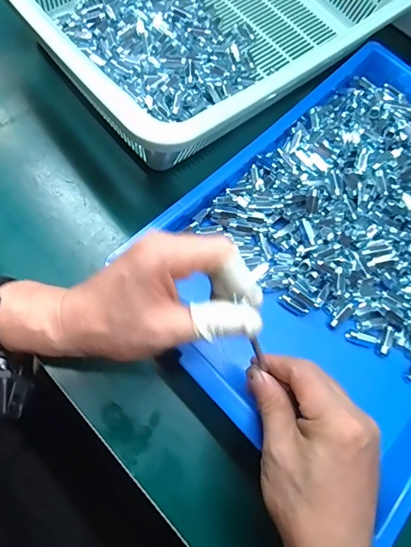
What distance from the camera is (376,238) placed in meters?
0.427

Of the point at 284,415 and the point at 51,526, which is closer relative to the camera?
the point at 284,415

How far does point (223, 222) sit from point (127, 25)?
267mm

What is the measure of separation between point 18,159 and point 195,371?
0.272 meters

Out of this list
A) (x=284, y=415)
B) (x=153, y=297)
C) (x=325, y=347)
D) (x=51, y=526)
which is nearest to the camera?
(x=153, y=297)

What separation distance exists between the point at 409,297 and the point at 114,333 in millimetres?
300

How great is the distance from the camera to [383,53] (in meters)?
0.490

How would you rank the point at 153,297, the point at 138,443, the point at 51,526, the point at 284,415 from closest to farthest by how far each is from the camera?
the point at 153,297
the point at 284,415
the point at 138,443
the point at 51,526

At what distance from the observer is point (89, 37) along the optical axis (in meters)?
0.449

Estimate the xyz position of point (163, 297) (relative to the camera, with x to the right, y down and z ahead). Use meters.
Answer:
(-0.027, 0.014, 0.258)

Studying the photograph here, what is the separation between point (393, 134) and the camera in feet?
1.456

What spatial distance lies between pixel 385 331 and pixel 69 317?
0.963 feet

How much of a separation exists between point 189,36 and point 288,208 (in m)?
0.233

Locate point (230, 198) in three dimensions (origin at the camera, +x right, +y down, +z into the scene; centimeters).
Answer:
(2.4, -7.6, 41.2)

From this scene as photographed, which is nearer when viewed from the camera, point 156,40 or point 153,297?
point 153,297

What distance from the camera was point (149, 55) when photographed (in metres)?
0.436

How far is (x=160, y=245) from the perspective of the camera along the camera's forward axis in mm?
257

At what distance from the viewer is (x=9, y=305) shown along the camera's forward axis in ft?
0.897

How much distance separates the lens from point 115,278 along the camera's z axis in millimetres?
262

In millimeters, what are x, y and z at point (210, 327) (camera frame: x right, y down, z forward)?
(2, 33, 265)

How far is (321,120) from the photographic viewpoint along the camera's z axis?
441mm

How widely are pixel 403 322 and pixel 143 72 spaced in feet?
1.186

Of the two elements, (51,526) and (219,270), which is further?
(51,526)
